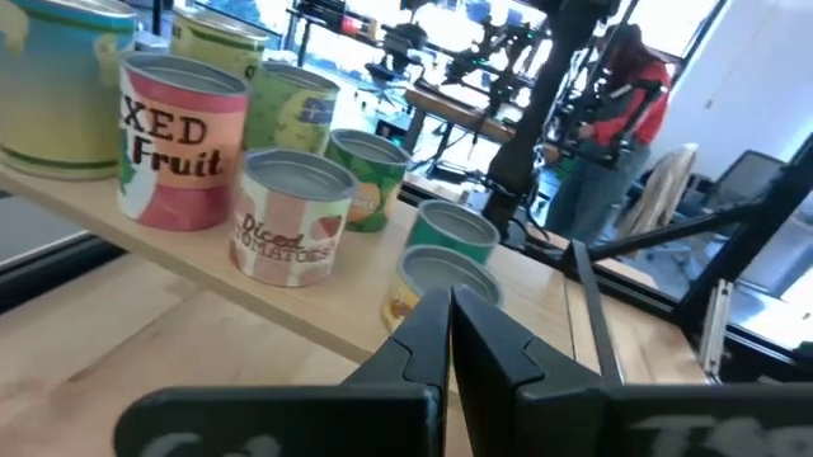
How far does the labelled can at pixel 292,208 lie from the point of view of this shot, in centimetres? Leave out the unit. 20.7
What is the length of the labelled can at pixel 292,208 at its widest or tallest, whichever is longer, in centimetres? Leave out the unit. 8.4
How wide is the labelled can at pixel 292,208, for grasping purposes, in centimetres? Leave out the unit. 5.9
